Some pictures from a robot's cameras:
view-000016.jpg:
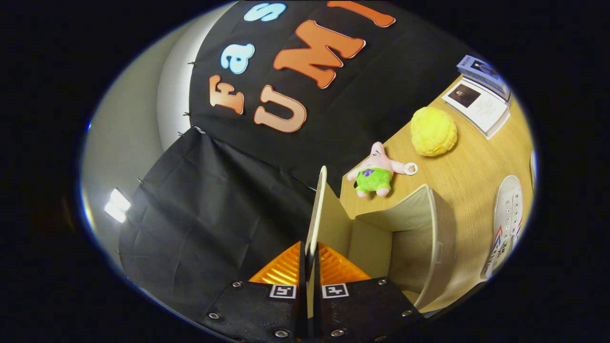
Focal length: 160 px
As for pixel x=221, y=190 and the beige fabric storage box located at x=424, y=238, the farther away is pixel x=221, y=190.
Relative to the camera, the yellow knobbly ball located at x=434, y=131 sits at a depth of 291 millimetres.
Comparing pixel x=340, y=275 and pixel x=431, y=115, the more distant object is pixel x=431, y=115.
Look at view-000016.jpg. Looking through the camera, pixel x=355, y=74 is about 504 millimetres away.
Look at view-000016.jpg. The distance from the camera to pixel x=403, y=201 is 231 millimetres.
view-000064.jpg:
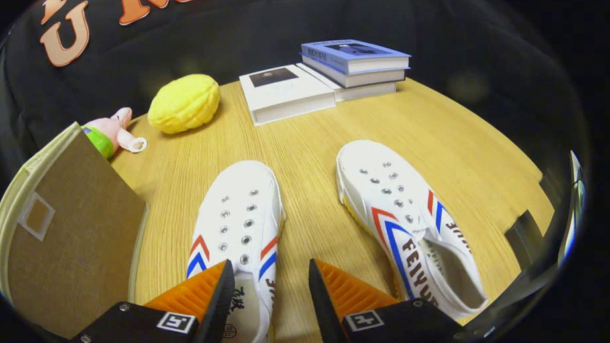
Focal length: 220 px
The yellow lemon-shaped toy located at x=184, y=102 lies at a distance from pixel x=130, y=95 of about 476 millimetres.
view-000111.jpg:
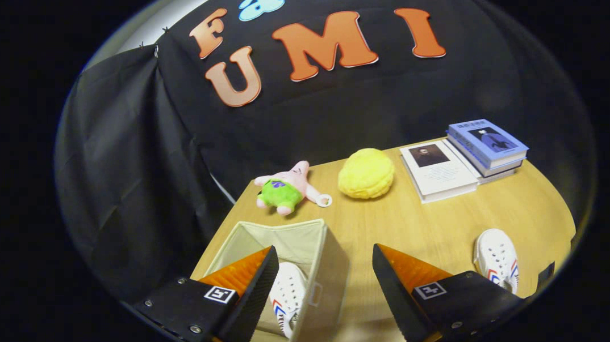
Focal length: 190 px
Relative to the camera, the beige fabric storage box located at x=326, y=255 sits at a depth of 226 millimetres.
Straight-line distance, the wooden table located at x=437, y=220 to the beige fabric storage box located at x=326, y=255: 280 millimetres.
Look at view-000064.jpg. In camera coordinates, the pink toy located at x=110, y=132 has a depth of 337 millimetres.
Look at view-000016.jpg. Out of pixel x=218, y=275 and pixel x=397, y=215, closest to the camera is pixel x=397, y=215.
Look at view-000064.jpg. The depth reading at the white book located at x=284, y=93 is 394 millimetres.
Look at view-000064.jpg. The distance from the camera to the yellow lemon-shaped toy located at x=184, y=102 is 335 millimetres.
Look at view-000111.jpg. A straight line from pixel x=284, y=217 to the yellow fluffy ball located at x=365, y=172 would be 284 millimetres long.
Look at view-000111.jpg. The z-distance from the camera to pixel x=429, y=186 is 378 millimetres.
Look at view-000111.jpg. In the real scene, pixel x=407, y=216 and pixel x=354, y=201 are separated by 159 millimetres, point to point.
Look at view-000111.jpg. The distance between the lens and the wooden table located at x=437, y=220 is 320 millimetres.
